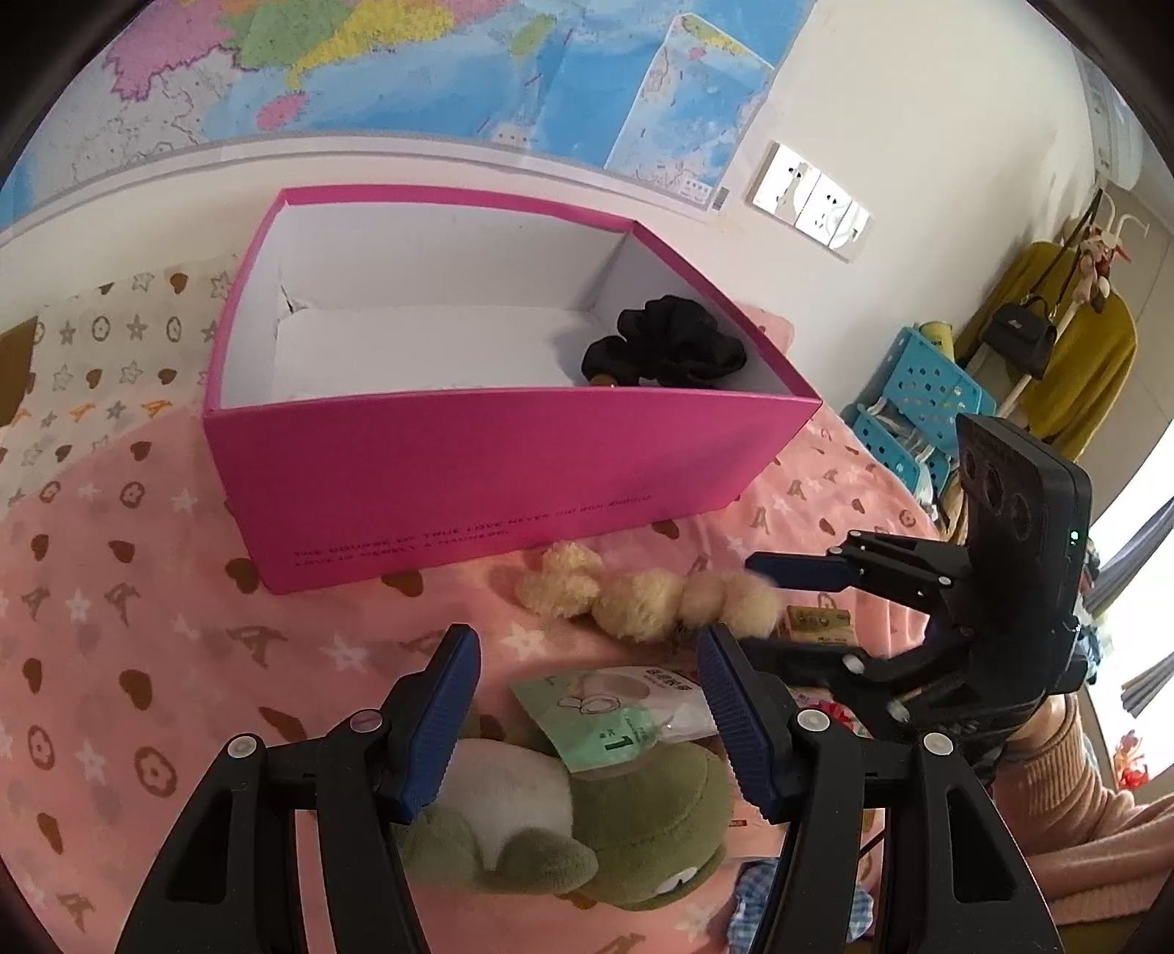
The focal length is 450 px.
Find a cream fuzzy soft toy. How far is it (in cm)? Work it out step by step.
Pixel: (646, 599)
Edges: (642, 641), (654, 569)
Size in pixels = √((654 − 642)² + (641 − 569)²) = 73 px
Actual size ≈ 3.1 cm
Depth = focal length × actual size ÷ size in pixels = 450 × 3.1 ÷ 73 = 19.1 cm
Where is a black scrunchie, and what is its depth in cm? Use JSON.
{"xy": [664, 344], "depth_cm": 28.2}
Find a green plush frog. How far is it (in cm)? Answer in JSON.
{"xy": [587, 829], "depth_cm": 10.8}
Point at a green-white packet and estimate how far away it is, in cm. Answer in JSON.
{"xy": [630, 712], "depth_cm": 13.7}
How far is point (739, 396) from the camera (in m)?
0.191
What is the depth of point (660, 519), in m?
0.271
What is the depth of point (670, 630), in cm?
18.4
